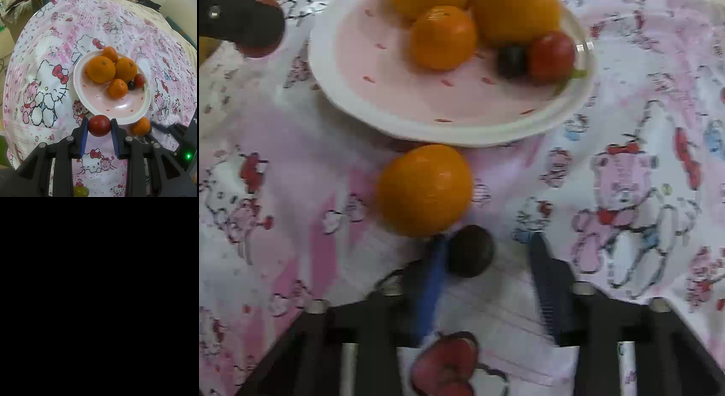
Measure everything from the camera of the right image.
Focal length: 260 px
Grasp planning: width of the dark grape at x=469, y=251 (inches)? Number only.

0.8

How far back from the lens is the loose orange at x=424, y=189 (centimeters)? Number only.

9.6

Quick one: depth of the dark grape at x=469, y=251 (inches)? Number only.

4.2

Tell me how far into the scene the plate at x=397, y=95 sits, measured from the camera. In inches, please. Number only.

5.7

